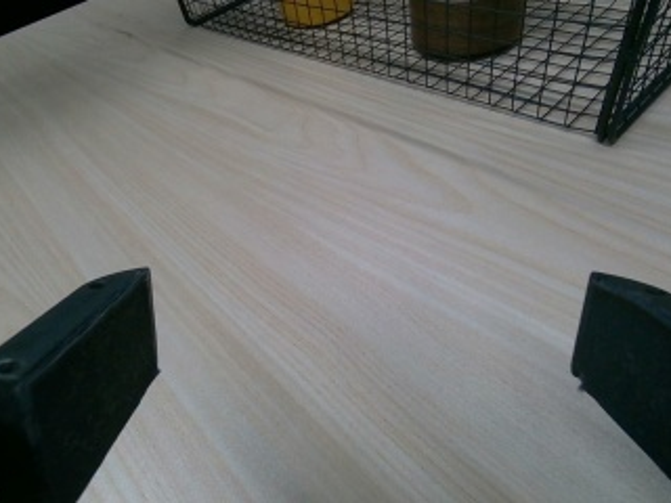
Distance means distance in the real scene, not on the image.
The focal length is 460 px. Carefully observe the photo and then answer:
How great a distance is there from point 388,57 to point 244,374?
0.738 feet

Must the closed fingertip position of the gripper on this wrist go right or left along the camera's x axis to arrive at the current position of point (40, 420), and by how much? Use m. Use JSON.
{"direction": "left", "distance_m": 0.043}

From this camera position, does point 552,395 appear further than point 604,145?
No

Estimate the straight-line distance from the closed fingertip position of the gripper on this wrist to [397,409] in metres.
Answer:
0.050

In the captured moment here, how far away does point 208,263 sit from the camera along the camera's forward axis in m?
0.194

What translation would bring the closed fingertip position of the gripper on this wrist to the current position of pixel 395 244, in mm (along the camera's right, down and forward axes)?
(19, -9, 71)

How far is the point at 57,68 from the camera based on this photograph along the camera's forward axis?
1.321ft

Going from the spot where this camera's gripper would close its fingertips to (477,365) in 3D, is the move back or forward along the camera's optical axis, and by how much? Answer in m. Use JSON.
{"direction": "forward", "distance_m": 0.030}

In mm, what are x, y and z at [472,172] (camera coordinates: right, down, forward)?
(61, -35, 206)

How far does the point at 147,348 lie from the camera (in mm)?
87

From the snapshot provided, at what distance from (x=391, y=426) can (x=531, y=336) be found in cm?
5.3

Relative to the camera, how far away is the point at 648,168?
190mm

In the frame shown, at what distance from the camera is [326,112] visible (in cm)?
26.6

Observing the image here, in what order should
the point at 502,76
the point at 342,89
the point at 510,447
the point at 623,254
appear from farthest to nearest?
the point at 342,89
the point at 502,76
the point at 623,254
the point at 510,447

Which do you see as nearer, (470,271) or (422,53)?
(470,271)

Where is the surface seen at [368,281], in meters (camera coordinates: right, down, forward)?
(0.012, 0.011, 0.173)

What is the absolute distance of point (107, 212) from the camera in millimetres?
233

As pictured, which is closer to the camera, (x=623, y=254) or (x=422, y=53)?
(x=623, y=254)

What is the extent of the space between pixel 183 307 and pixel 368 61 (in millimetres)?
209

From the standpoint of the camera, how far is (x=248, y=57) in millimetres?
340

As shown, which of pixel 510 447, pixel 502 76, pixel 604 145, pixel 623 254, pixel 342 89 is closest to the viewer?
pixel 510 447

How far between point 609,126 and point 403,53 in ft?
0.475

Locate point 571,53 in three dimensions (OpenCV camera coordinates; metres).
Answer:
(0.134, -0.112, 0.262)

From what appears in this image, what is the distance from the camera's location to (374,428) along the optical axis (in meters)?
0.134

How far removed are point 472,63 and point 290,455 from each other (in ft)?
0.795

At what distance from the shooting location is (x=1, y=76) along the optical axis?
16.36 inches

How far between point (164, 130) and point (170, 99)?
4.4cm
